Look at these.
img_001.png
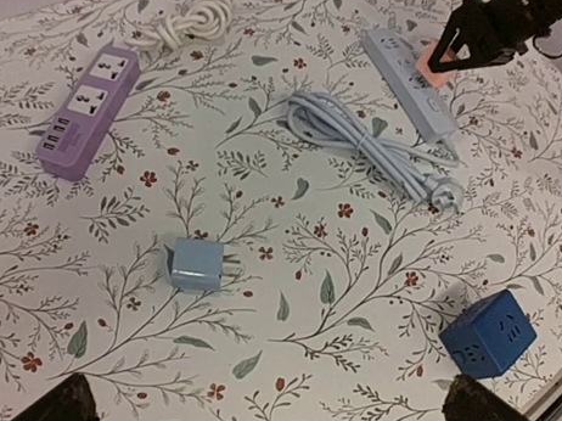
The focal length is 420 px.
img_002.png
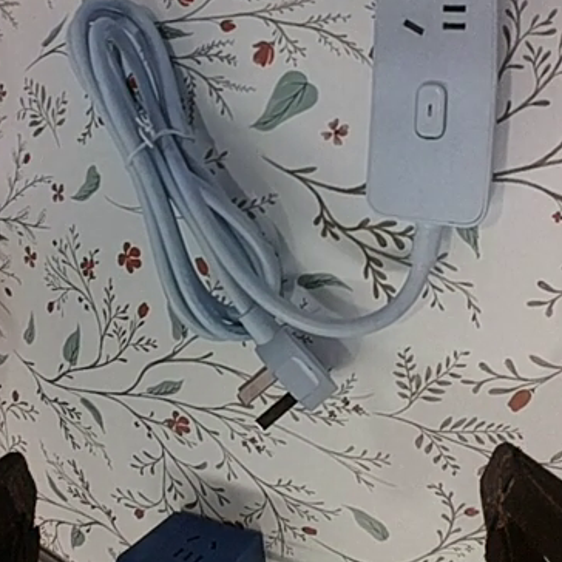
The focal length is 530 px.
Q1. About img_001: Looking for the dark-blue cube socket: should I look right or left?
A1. right

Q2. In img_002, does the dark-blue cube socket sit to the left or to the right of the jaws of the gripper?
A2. left

